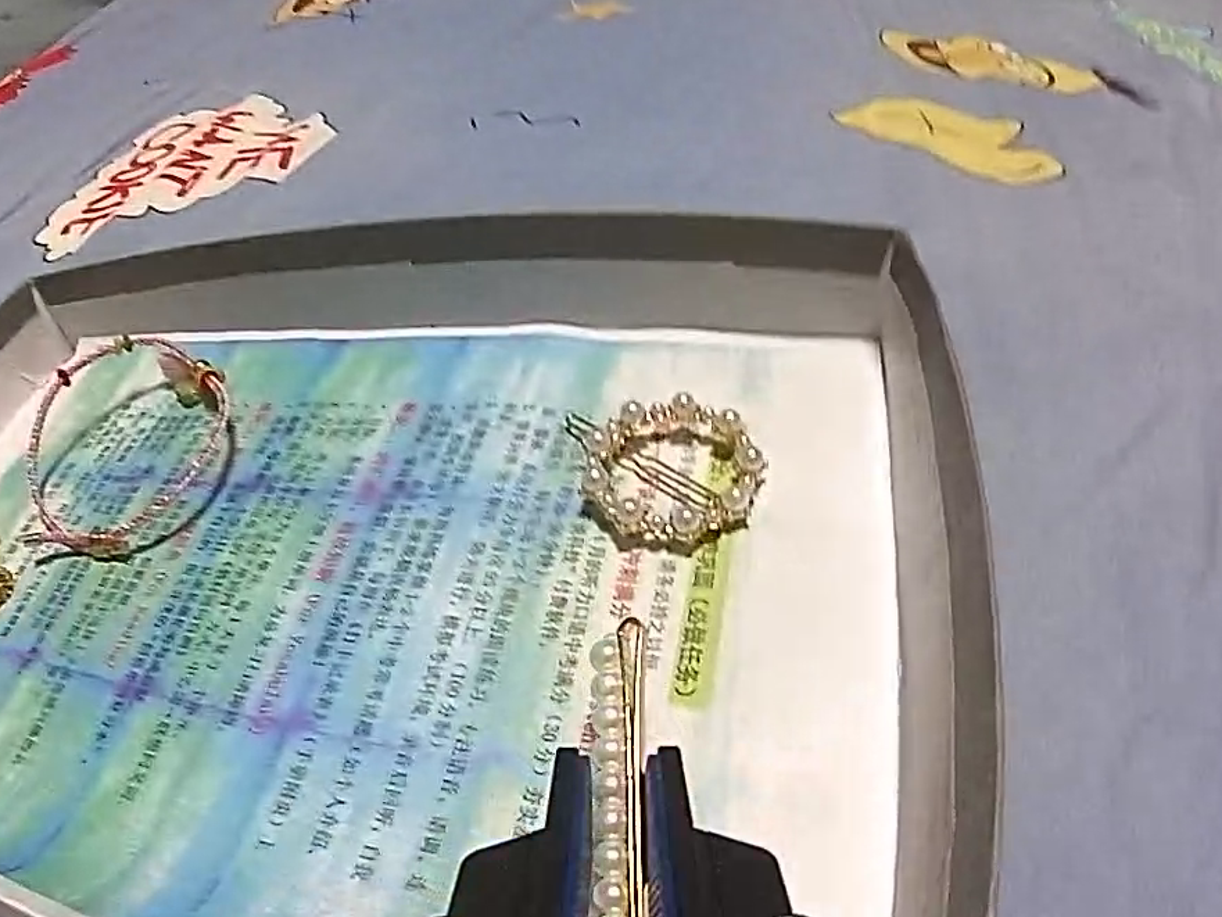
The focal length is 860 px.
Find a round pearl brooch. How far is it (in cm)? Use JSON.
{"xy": [674, 469], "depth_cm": 19.1}
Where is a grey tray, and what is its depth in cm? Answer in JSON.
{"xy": [946, 493], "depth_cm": 14.7}
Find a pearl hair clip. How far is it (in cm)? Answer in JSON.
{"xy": [620, 772], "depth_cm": 14.3}
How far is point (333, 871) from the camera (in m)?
0.14
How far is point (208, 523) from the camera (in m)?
0.20
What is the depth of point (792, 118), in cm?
32.0
